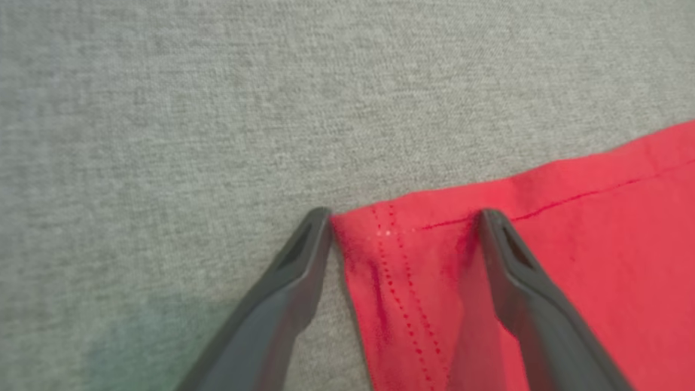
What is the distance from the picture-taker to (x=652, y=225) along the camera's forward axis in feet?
0.366

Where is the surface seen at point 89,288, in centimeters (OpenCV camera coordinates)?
(-5.0, 1.8, 7.6)

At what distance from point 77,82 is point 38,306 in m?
0.047

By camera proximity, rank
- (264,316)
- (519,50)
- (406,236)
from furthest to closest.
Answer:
(519,50) > (406,236) > (264,316)

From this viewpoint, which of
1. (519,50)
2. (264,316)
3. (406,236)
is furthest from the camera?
(519,50)

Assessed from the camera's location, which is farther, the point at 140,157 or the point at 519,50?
the point at 519,50

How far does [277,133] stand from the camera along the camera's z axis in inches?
3.67

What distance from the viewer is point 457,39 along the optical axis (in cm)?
11.5

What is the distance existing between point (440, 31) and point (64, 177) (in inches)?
4.11

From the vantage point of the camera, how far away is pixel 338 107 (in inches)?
3.90

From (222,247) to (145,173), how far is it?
2.3 cm

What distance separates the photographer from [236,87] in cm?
9.5

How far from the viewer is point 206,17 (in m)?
0.098

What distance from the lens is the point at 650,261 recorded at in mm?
108

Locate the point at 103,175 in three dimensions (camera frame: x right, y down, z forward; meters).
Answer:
(-0.050, -0.004, 0.082)

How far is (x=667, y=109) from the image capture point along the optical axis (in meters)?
0.128

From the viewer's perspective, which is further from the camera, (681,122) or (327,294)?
(681,122)

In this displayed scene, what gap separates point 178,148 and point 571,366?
0.298 ft

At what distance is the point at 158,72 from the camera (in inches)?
3.60

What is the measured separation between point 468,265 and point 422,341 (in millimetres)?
23

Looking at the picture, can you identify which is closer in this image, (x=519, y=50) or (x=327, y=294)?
(x=327, y=294)

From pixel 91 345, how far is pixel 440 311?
7.3cm

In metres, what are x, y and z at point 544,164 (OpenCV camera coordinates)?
(0.061, -0.010, 0.108)
